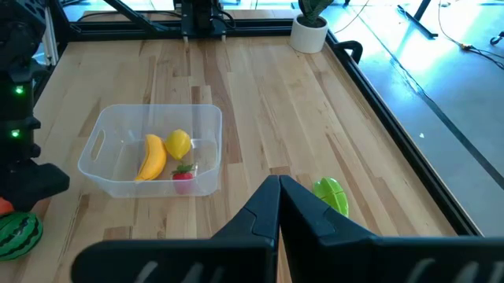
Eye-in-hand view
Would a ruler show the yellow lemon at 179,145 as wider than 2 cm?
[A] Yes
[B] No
A
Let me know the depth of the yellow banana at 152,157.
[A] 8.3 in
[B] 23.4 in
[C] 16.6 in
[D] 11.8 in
C
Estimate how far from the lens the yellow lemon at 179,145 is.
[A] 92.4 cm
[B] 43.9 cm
B
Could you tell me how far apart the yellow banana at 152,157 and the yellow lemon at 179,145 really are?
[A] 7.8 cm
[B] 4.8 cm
B
